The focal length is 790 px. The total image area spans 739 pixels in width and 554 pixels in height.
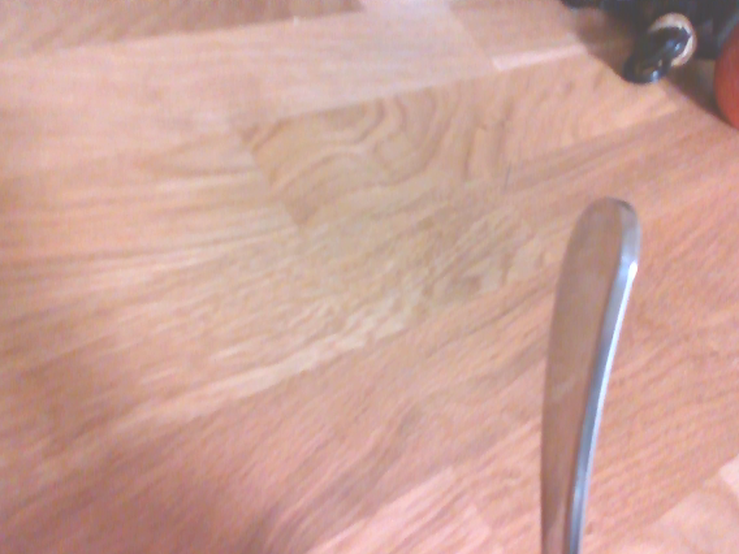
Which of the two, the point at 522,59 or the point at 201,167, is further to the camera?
the point at 522,59

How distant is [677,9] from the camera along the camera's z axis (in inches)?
16.74

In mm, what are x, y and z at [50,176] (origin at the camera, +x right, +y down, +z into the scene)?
(-103, -33, 255)

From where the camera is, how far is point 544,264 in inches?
12.58

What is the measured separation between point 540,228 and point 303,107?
110 millimetres

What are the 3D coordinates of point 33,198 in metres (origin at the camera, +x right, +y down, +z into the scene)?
(-0.106, -0.025, 0.248)

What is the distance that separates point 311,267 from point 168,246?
1.93 inches

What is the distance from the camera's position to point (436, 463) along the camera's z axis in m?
0.254

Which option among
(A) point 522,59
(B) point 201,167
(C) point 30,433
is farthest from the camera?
(A) point 522,59

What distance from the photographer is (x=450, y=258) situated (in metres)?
0.302

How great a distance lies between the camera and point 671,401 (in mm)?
307

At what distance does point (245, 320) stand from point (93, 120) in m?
0.090

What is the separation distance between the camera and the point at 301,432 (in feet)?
0.793

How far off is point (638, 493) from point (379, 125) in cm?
17.1

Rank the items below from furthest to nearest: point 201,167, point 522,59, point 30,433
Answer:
point 522,59
point 201,167
point 30,433

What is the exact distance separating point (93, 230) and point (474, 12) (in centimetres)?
23.2

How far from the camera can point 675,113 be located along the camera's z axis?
0.416 meters

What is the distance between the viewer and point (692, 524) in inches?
11.02

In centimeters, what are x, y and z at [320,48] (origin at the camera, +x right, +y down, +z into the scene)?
(-2.1, -9.8, 33.6)

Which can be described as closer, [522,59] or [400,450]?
[400,450]

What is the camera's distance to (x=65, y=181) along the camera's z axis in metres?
0.256

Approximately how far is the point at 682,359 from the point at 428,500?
0.136 meters
